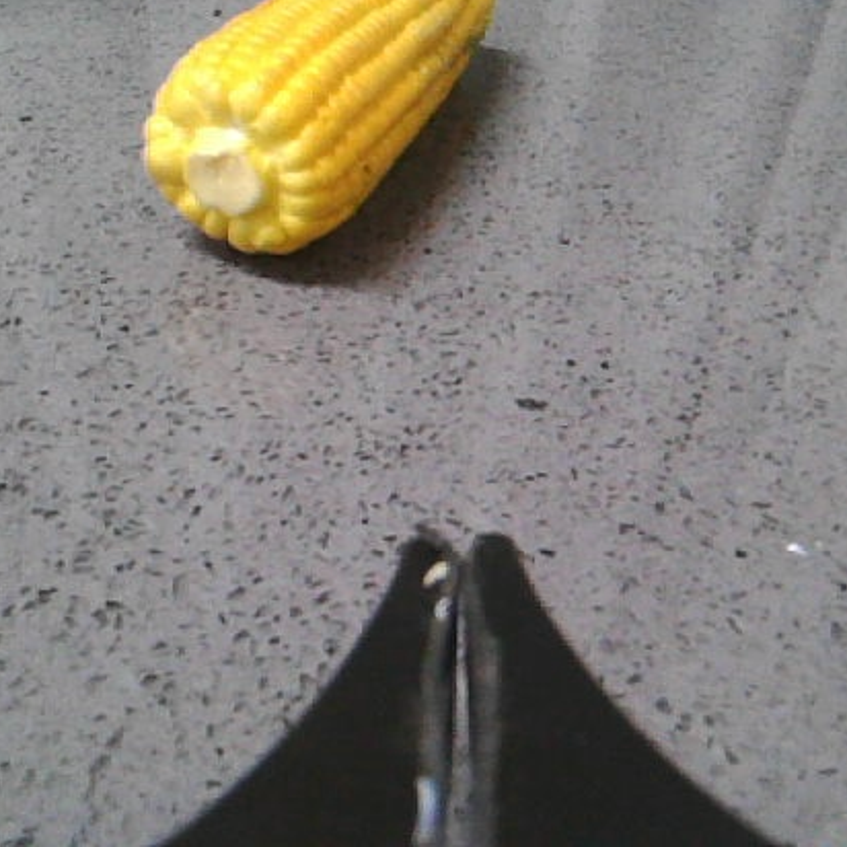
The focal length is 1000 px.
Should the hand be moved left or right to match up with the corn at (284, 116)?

Going by the photo, left.

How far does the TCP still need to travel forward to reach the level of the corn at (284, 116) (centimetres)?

About 11.0 centimetres.

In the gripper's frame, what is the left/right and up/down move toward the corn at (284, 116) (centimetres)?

You'd move 3.5 centimetres to the left and 4.0 centimetres up.

